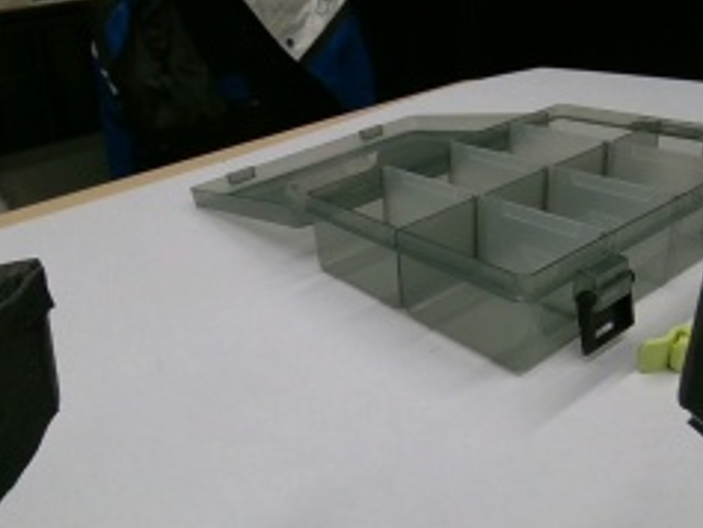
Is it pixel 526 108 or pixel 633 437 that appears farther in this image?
pixel 526 108

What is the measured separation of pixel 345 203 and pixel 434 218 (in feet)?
0.209

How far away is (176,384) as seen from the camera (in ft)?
0.804

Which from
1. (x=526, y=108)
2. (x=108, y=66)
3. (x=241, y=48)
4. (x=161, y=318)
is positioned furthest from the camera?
(x=241, y=48)

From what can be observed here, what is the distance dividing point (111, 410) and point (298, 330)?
82 millimetres

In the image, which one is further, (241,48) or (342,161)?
(241,48)

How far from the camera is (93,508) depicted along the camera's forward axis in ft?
0.625

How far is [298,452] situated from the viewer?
0.207 m

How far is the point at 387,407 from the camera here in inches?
8.87

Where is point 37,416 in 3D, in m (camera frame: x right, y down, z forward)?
(-0.041, 0.020, 0.082)

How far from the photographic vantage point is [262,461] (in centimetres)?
20.5

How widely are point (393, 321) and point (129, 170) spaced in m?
0.915

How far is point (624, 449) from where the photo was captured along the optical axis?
200 millimetres

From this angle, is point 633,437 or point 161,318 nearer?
point 633,437

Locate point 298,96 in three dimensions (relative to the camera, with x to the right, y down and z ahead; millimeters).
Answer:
(-91, -282, 1093)

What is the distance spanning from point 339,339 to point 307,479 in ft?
0.258

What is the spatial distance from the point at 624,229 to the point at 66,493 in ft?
0.702

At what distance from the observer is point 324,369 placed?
0.248 m

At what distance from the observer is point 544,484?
0.189 metres

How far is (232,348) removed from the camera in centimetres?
26.6

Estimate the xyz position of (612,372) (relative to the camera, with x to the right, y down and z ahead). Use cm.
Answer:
(9.4, 3.9, 23.6)

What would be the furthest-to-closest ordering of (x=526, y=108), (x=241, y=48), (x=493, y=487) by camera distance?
(x=241, y=48) > (x=526, y=108) > (x=493, y=487)

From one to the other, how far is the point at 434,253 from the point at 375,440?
0.243ft
